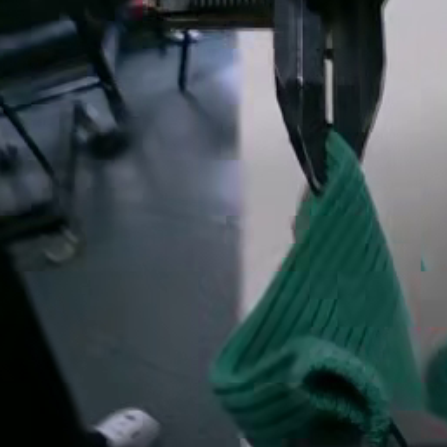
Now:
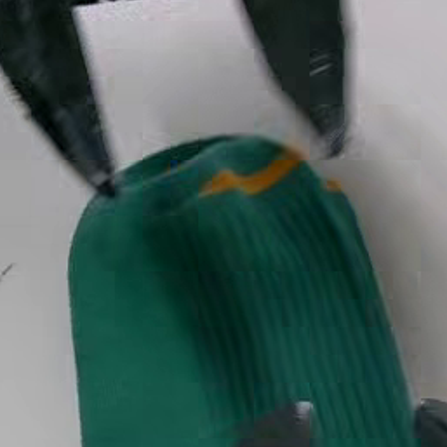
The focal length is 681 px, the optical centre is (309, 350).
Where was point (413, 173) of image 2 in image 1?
out of view
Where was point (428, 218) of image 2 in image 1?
out of view
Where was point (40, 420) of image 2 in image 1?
out of view
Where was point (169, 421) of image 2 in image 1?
out of view
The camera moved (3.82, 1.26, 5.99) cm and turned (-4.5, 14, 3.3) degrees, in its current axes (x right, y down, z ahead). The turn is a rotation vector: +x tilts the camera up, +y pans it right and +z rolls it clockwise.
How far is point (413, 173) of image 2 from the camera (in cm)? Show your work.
In image 1: out of view, so can't triangulate
Depth ≈ 21.2 cm
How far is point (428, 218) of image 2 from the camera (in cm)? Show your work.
In image 1: out of view, so can't triangulate
Depth ≈ 19.9 cm
